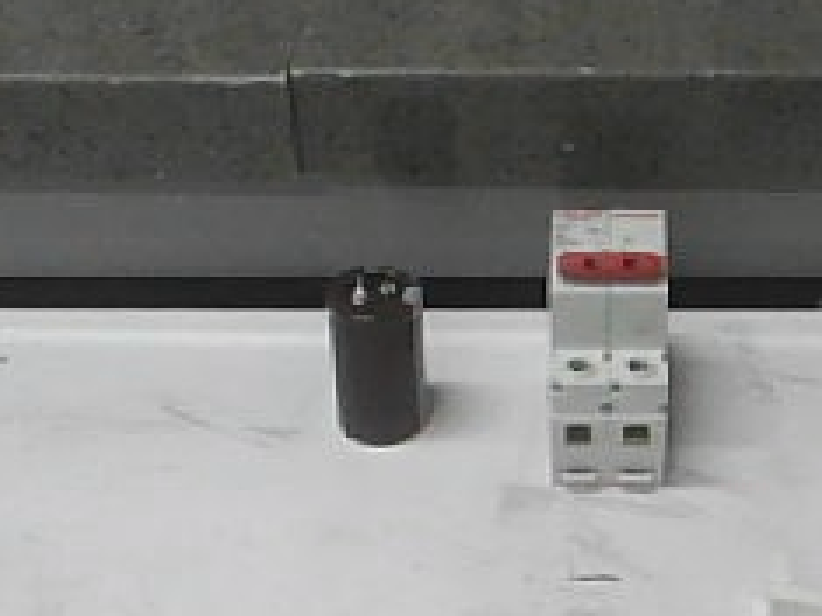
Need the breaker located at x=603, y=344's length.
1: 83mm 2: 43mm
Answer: 1: 83mm
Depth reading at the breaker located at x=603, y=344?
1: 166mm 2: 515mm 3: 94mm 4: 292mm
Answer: 2: 515mm
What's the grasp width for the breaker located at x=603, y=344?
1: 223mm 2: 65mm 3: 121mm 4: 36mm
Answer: 4: 36mm
